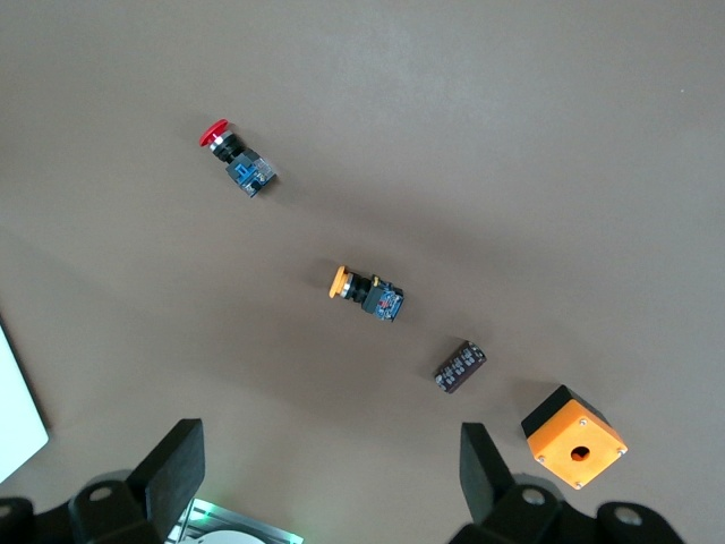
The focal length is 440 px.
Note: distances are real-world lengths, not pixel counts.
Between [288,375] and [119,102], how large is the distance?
37.1cm

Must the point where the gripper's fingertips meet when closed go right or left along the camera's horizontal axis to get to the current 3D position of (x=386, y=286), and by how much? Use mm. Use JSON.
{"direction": "right", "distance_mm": 36}

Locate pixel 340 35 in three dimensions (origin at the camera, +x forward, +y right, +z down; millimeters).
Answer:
(436, -25, -238)

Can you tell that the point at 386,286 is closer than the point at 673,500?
Yes

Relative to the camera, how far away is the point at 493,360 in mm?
536

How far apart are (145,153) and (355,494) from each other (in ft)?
1.707

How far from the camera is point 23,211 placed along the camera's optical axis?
52.1 centimetres

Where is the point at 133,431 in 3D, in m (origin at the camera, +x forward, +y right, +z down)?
(0.613, -0.327, 0.222)

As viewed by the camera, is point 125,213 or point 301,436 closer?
point 125,213

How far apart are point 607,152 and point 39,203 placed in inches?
25.38

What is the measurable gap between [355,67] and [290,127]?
0.298 ft

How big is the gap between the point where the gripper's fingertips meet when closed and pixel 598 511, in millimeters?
92

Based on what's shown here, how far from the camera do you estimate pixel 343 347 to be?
54.5 cm

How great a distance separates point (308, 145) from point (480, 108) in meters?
0.184

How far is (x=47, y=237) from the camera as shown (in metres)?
0.530

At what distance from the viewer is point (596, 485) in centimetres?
58.3

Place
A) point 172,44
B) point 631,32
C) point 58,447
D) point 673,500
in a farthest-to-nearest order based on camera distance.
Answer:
1. point 58,447
2. point 673,500
3. point 172,44
4. point 631,32

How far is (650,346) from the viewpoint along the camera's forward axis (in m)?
0.515

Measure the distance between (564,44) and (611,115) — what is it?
0.278 ft

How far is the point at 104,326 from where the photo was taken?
1.846 ft

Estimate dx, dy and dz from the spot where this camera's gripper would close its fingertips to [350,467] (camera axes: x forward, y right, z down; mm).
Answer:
(439, -9, 208)

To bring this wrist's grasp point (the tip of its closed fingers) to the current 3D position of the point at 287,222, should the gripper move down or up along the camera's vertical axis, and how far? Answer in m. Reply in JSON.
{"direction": "up", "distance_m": 0.118}

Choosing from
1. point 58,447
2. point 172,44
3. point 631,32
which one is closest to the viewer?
point 631,32

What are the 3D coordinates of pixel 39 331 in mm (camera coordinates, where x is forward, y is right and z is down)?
(573, -430, 76)

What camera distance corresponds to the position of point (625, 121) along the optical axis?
442 millimetres

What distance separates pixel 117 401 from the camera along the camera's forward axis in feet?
1.966

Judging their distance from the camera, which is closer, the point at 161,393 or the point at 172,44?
the point at 172,44
